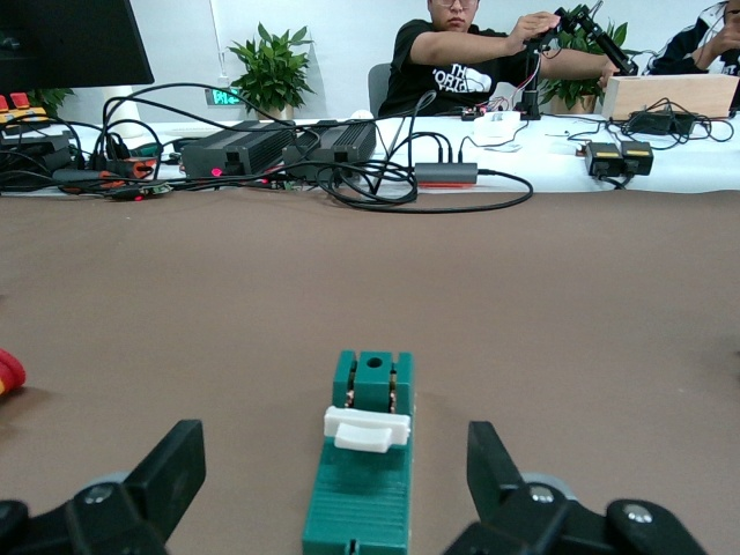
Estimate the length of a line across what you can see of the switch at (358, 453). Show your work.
Actual size ≈ 4.3 cm
Endpoints: (321, 452), (411, 455)
Apparent size = √((411 - 321)² + (455 - 452)²) = 90 px
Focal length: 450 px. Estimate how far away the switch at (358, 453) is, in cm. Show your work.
Distance from the camera = focal length × actual size / apparent size = 450 × 4.3 / 90 = 21.5 cm
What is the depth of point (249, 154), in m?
0.72
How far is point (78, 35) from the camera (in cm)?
73.7
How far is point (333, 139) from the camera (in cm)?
73.7
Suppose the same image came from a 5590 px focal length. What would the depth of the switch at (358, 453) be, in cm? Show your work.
Distance from the camera = focal length × actual size / apparent size = 5590 × 4.3 / 90 = 267.1 cm
